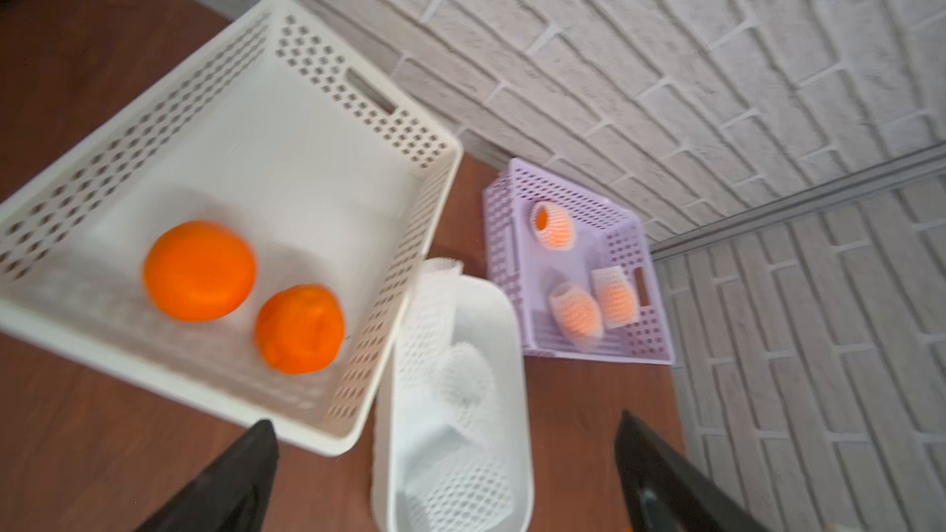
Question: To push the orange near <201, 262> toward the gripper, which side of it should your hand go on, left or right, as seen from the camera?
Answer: Left.

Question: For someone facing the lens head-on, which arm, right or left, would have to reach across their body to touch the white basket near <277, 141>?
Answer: Left.

